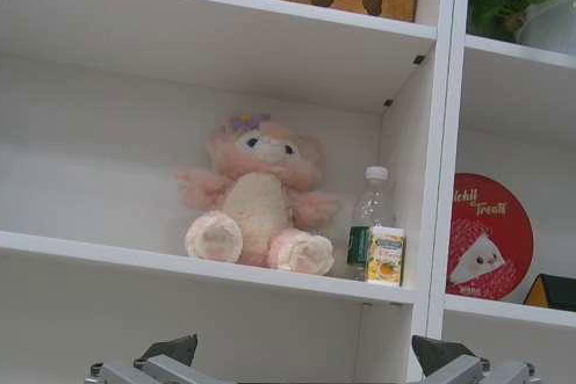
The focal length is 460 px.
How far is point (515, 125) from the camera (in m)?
0.79
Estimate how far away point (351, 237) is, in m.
0.66
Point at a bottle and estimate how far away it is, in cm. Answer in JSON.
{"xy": [373, 210], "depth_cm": 65.6}
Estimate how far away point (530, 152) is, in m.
0.84
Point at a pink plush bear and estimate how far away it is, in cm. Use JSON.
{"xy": [259, 198], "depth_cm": 66.1}
